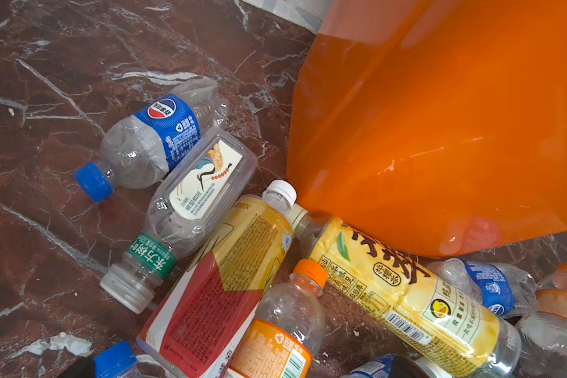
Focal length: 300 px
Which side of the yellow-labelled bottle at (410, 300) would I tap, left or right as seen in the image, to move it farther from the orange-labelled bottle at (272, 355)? left
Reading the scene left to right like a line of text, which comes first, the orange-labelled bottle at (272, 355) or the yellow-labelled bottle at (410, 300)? the orange-labelled bottle
